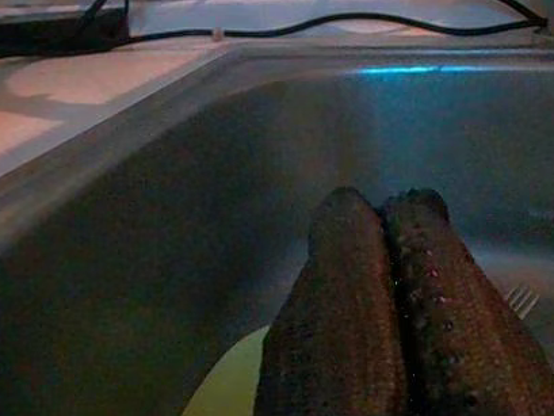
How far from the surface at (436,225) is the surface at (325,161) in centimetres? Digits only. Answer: 35.0
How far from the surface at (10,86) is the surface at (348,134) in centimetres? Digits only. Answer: 26.7
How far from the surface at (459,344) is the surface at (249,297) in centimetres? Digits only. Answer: 34.1
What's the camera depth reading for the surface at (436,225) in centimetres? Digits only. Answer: 7.9
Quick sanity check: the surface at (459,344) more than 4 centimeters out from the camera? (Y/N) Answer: Y
